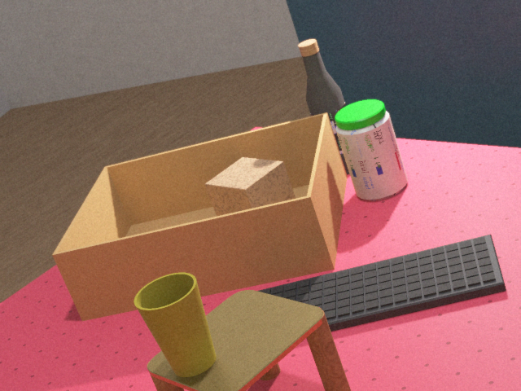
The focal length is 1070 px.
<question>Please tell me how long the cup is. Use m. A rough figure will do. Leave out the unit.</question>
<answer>0.1</answer>
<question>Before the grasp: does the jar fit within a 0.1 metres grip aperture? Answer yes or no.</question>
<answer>Yes</answer>
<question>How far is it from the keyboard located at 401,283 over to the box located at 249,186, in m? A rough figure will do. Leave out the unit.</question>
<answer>0.3</answer>
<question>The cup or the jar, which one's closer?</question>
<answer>cup</answer>
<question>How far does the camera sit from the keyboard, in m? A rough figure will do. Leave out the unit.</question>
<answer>1.4</answer>
